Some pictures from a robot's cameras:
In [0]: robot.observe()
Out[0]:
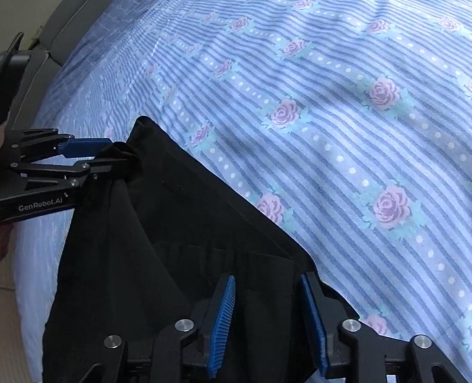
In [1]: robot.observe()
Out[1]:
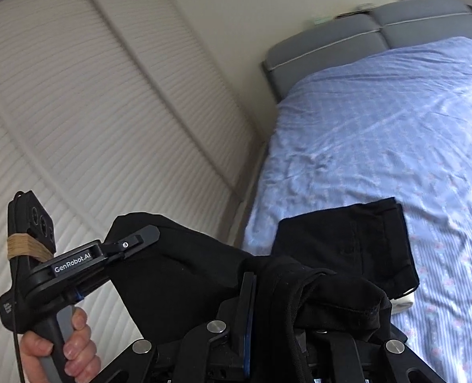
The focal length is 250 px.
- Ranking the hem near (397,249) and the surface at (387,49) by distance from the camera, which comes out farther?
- the surface at (387,49)
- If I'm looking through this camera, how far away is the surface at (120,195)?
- ~111.6 cm
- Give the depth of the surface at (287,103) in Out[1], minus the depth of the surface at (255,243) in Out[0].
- 148.7 cm
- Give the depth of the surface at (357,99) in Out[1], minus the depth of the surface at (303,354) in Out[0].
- 97.6 cm
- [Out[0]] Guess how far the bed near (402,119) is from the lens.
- ~11.3 cm
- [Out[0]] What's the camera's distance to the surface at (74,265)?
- ~23.9 cm
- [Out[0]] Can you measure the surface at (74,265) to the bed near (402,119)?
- ~34.1 cm
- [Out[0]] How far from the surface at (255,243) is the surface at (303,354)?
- ~6.7 cm
